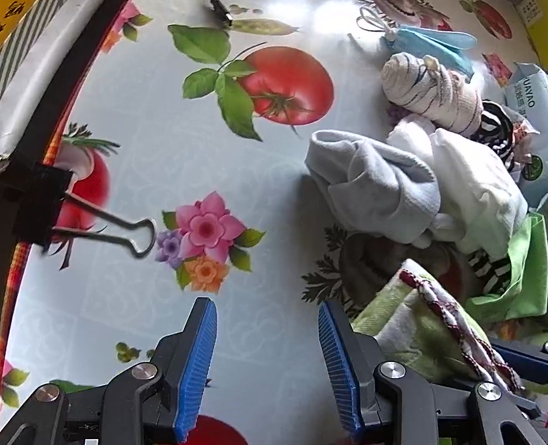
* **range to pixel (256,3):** 22.7 centimetres
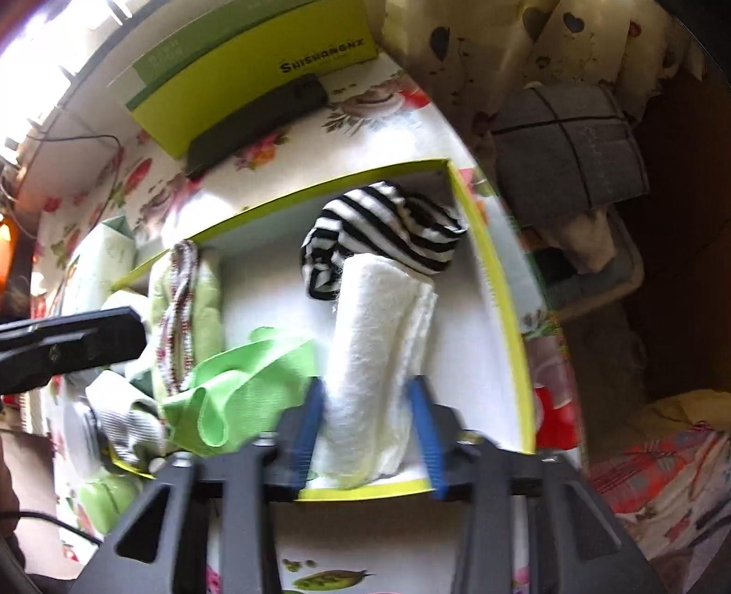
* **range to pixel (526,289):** 13.3 centimetres
